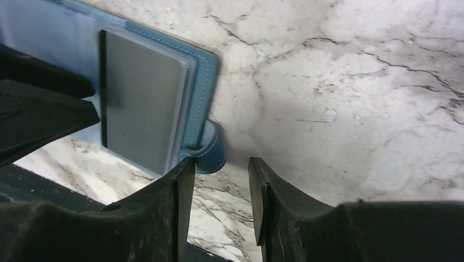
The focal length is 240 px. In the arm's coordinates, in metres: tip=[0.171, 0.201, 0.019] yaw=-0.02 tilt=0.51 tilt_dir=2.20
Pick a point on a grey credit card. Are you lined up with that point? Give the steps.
Grey credit card: pixel (144, 75)
Where the gripper would land: (227, 154)
Gap right in the image: about -0.045 m
Gap up in the image: about 0.052 m
Image right, in the arm's axes = (cos(yaw), sin(yaw)) = (cos(-0.02), sin(-0.02)) = (1.000, -0.020)
Image up, in the arm's axes = (-sin(yaw), cos(yaw)) = (0.020, 1.000)
Move = gap right * image right + gap up * image up = -0.045 * (1.000, -0.020) + 0.052 * (0.020, 1.000) = (-0.044, 0.053) m
New position = tip + move = (0.171, 0.201) + (-0.044, 0.053) = (0.127, 0.254) m
Length of the move = sqrt((-0.044)^2 + 0.053^2) = 0.069 m
Lined up (within 0.02 m)? 0.069 >= 0.02, so no
